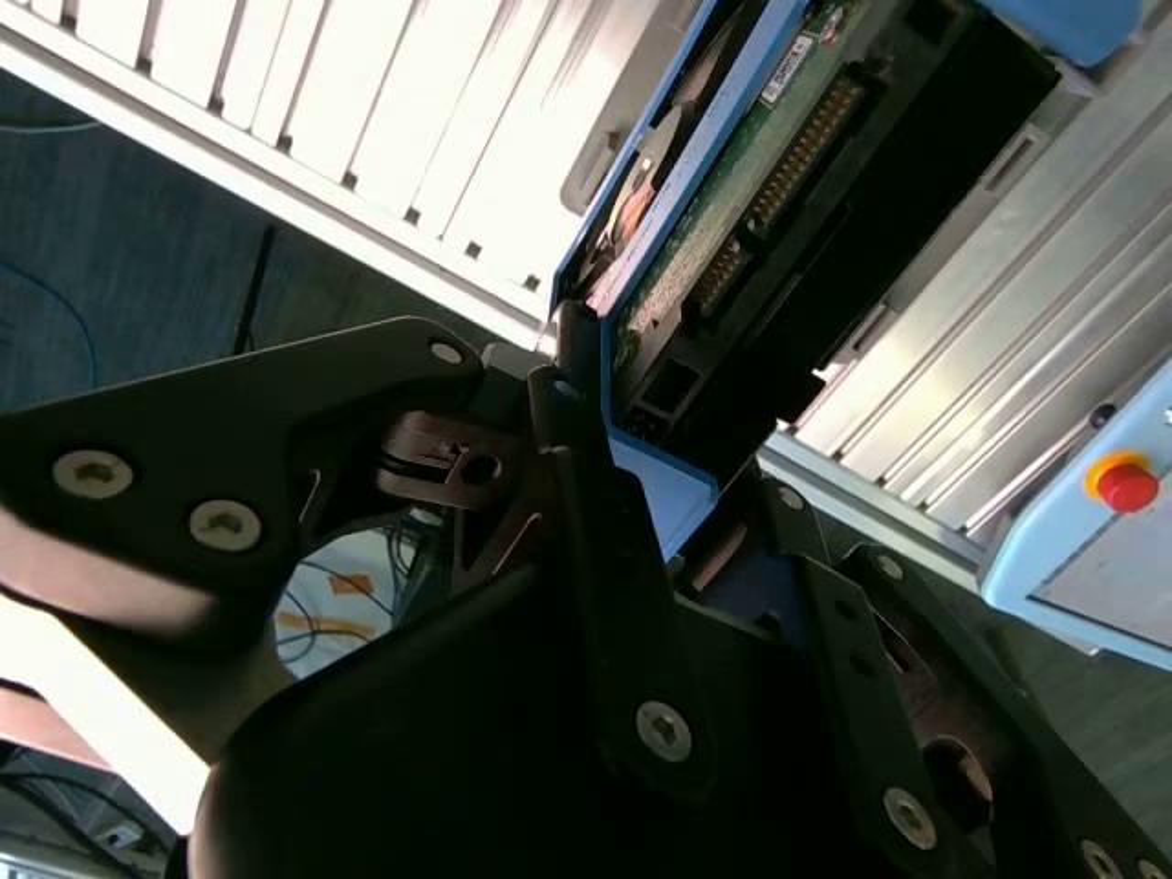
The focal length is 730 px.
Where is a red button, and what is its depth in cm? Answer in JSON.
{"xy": [1128, 486], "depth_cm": 42.7}
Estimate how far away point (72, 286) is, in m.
1.372
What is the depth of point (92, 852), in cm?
83.9
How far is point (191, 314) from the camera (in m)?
1.390
